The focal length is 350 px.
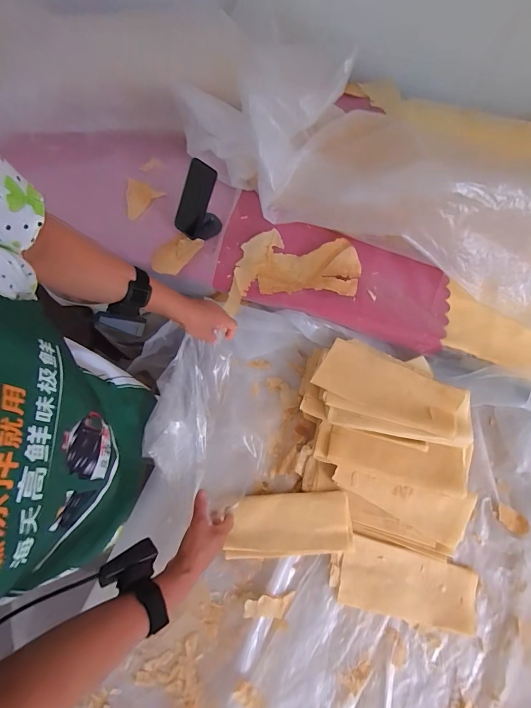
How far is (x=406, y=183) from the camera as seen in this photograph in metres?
0.762

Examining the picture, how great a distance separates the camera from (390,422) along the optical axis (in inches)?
27.50

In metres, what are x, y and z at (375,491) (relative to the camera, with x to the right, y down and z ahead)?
(0.224, 0.278, 0.719)

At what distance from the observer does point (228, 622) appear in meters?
0.679

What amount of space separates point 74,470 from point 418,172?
0.837 m

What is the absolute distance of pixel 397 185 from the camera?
773 mm

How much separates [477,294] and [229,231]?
59.4 centimetres

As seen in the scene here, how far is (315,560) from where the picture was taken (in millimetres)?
711

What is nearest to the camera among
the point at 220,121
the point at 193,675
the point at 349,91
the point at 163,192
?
the point at 193,675

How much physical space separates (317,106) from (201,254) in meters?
0.396

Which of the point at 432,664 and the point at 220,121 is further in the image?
the point at 220,121

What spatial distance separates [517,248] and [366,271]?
12.60 inches

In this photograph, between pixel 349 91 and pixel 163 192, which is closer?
pixel 163 192

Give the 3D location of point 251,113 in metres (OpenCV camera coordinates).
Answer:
(-0.030, -0.534, 0.787)

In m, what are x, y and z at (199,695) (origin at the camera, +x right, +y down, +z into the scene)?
(-0.117, 0.609, 0.632)

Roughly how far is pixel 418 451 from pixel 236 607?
0.466 m

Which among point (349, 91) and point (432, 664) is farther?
point (349, 91)

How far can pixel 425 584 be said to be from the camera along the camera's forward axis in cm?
68.1

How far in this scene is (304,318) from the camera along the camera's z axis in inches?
31.94

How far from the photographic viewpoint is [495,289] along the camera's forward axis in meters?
0.757

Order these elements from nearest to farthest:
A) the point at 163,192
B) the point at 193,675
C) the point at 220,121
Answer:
the point at 193,675, the point at 220,121, the point at 163,192

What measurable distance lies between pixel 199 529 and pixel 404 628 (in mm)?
459

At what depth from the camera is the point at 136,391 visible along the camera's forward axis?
0.700m
